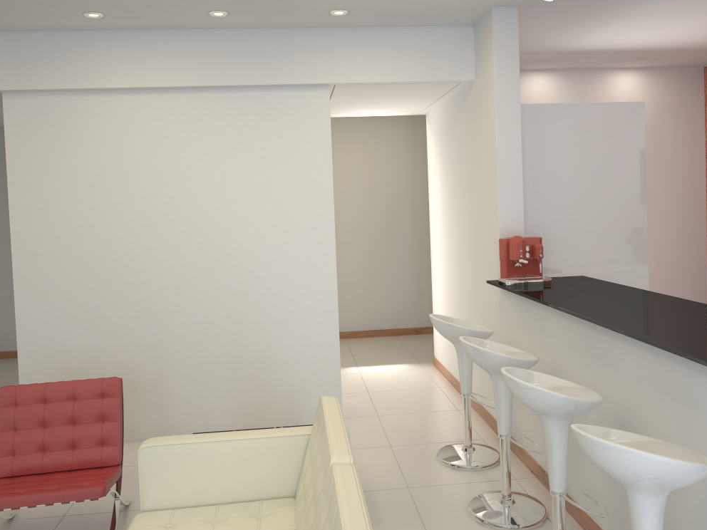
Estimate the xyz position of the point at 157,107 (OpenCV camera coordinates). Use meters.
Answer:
(-1.52, -1.23, 4.84)

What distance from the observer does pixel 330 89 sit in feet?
16.8

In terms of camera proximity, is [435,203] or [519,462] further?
[435,203]

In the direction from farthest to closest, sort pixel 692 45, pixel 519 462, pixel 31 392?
pixel 692 45
pixel 519 462
pixel 31 392

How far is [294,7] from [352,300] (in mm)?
4884

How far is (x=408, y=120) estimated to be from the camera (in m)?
8.47

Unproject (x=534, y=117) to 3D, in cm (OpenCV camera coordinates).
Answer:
(138, -112, 474)

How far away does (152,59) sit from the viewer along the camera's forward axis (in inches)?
186

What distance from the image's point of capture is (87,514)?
388 cm

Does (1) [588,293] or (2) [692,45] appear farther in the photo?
(2) [692,45]

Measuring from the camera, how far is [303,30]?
15.8 ft

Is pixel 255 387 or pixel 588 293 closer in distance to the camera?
pixel 588 293

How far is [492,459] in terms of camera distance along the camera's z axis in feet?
14.4

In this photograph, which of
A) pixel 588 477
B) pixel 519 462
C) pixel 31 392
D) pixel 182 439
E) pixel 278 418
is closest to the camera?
pixel 182 439

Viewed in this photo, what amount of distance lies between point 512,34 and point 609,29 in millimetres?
1267

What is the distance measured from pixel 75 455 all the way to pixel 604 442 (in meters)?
2.98

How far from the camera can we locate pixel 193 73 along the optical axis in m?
4.76

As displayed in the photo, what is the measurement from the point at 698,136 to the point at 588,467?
5.06m

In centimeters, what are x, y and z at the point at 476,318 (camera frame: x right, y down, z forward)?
(103, 45, 534)

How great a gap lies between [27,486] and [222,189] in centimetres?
245

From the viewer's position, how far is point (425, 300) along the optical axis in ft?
28.6

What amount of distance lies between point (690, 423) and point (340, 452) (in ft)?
4.51

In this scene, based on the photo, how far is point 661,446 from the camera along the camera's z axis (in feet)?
7.52
